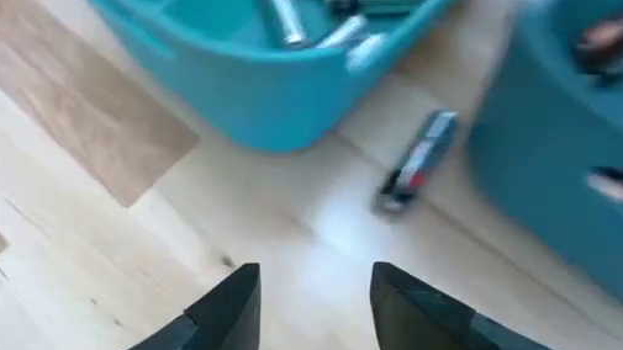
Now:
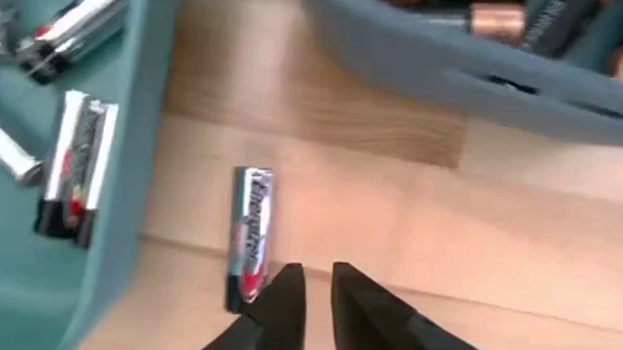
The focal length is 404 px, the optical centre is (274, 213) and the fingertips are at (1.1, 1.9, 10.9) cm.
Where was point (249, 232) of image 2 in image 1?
[428, 150]
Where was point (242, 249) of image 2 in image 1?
[418, 154]
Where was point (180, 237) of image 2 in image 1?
[362, 143]
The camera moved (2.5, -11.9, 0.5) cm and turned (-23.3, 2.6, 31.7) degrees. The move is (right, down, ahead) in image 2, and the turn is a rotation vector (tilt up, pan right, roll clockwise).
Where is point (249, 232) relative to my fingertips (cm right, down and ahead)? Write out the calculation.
Match in image 1: (428, 150)
Lens distortion: small
Without the rotation = (428, 150) rotated by (23.3, -2.6, -31.7) degrees = (321, -117)
Disparity in y = -117 - 232 = -349 px
Pixels from centre = -117 - 213 = -330 px
Depth = (focal length · move down - pixels from centre · move ahead) / disparity = (404 · (-11.9) - (-330) · 0.5) / (-349) = (-4807.6 - (-165)) / (-349) = -4642.6 / (-349) = 13.3 cm
Right of the camera = (x - centre x) · depth / focal length = (249 - 274) · 13.3 / 404 = -0.8 cm
Down from the camera = (y - centre y) · depth / focal length = (232 - 213) · 13.3 / 404 = 0.6 cm
From the fingertips = (right, down, depth) - fingertips = (-0.8, 0.6, 13.3) - (1.1, 1.9, 10.9) = (-1.9, -1.3, 2.4) cm
Between the fingers? no
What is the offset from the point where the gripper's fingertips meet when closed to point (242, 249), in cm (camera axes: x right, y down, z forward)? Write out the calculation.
Match in image 1: (418, 154)
Lens distortion: small
Without the rotation = (418, 154) rotated by (23.3, -2.6, -31.7) degrees = (313, -105)
Disparity in y = -105 - 249 = -354 px
Pixels from centre = -105 - 213 = -318 px
Depth = (focal length · move down - pixels from centre · move ahead) / disparity = (404 · (-11.9) - (-318) · 0.5) / (-354) = (-4807.6 - (-159)) / (-354) = -4648.6 / (-354) = 13.1 cm
Right of the camera = (x - centre x) · depth / focal length = (242 - 274) · 13.1 / 404 = -1.0 cm
Down from the camera = (y - centre y) · depth / focal length = (249 - 213) · 13.1 / 404 = 1.2 cm
From the fingertips = (right, down, depth) - fingertips = (-1.0, 1.2, 13.1) - (1.1, 1.9, 10.9) = (-2.1, -0.7, 2.2) cm
Between the fingers? no
